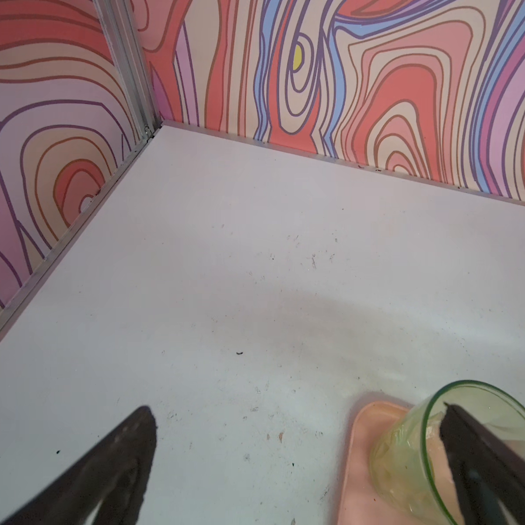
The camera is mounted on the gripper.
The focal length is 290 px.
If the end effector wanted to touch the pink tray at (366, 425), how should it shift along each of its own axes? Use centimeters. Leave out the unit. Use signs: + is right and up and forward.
(7.2, -18.6, 13.2)
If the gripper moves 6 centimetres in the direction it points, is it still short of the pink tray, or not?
yes
